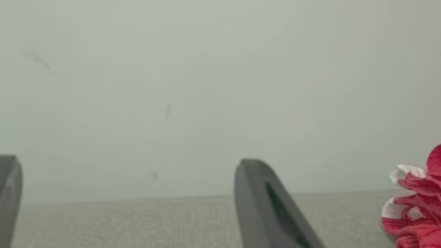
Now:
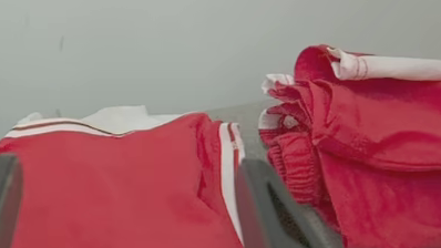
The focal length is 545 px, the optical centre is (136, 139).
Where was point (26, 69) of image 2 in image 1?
[137, 132]
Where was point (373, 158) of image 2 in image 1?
out of view
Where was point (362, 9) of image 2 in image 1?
out of view
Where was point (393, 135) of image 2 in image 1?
out of view
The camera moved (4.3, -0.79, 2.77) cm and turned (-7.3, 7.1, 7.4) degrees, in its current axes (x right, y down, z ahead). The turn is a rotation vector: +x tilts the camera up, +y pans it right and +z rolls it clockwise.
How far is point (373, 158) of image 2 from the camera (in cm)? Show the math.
In image 1: out of view, so can't triangulate
Depth by eye ≈ 25.6 cm
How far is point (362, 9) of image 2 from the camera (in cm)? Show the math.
In image 1: out of view, so can't triangulate
Depth by eye ≈ 63.7 cm
